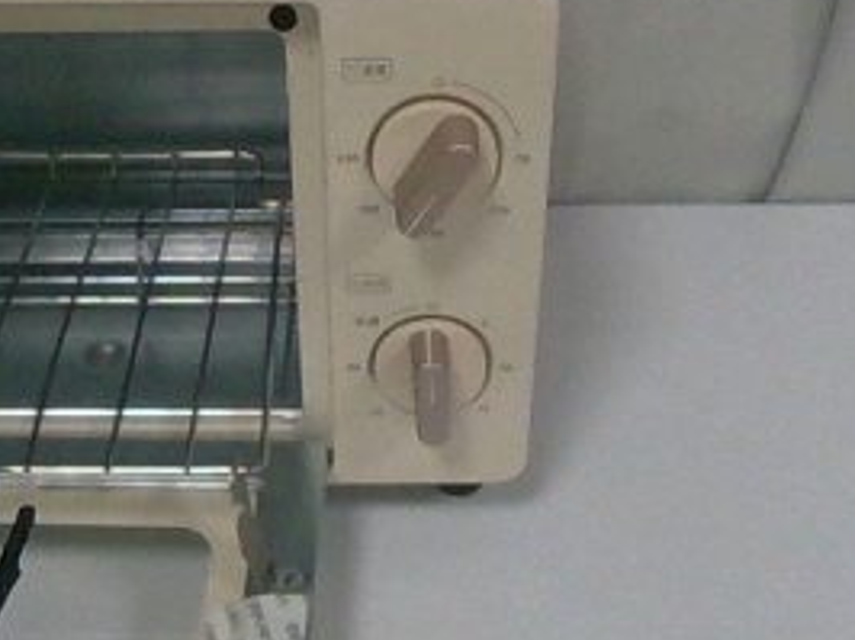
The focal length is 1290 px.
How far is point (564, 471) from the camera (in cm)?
46.5
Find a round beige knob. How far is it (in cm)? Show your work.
Location: (435, 155)
Edge pixels: (383, 185), (492, 131)
Span in the image = √((492 - 383)² + (185 - 131)²) = 122 px
Physical span ≈ 3.4 cm
Depth = focal length × physical span / span in the image = 1290 × 3.4 / 122 = 36.0 cm
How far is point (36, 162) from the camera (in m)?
0.540
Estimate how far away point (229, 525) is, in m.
0.403
